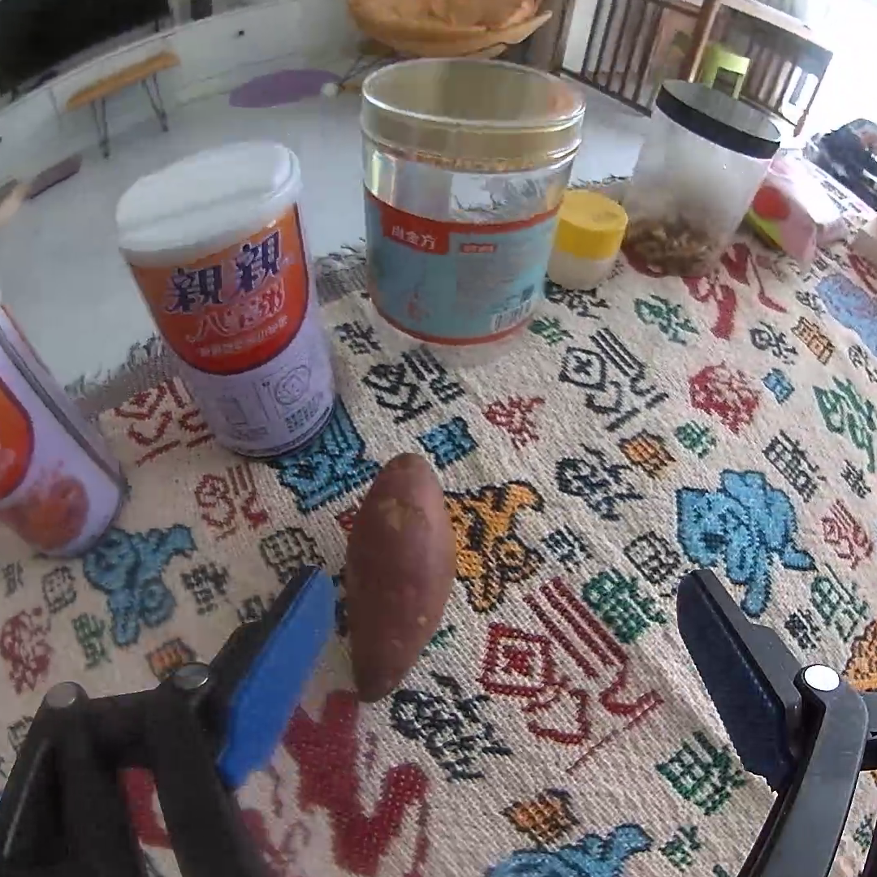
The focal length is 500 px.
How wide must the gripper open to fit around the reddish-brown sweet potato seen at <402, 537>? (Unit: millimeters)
35

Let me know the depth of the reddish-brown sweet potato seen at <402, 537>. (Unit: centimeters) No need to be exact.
15

